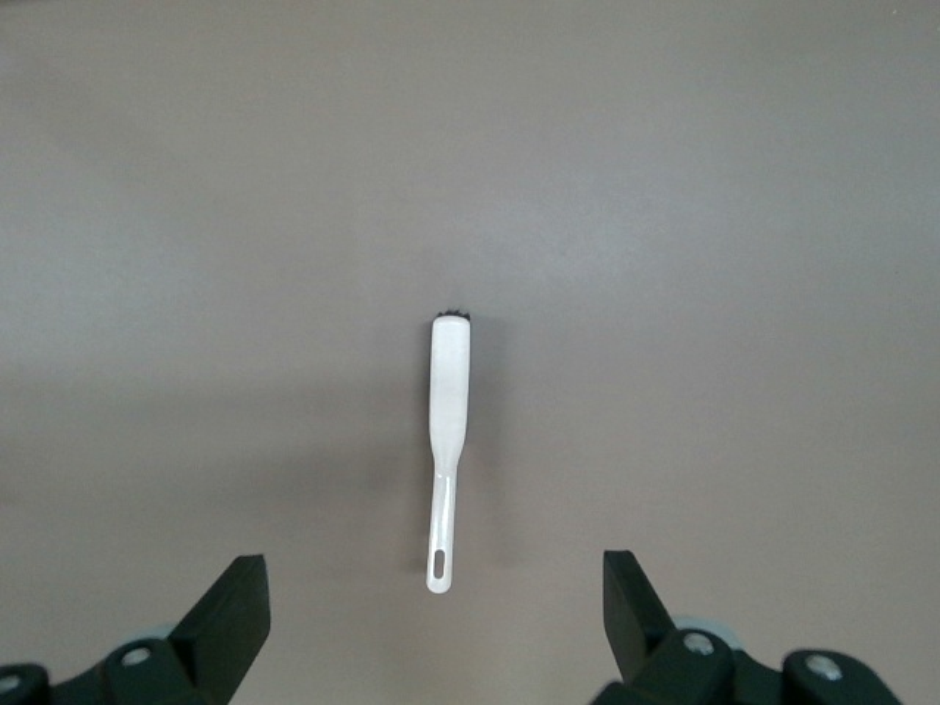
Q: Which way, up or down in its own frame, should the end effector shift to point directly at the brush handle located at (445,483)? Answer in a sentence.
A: For pointing at the brush handle located at (445,483), the required vertical shift in the gripper frame is down.
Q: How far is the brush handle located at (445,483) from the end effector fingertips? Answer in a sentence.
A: Measured at the fingertips, my distance to the brush handle located at (445,483) is 16.6in.
